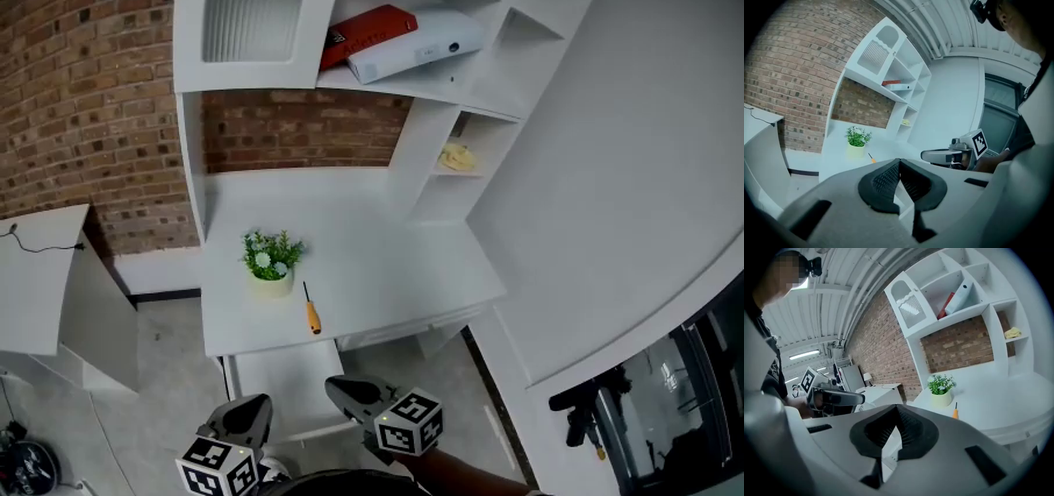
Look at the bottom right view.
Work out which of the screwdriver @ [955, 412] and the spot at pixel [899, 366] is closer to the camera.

the screwdriver @ [955, 412]

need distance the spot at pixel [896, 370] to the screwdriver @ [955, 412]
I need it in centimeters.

106.8 centimeters

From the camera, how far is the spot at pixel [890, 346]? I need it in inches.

47.2 inches

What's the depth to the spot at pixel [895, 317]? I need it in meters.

0.974 meters

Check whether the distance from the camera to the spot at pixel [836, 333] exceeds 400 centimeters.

no

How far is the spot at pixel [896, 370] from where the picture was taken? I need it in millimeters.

1272 millimeters

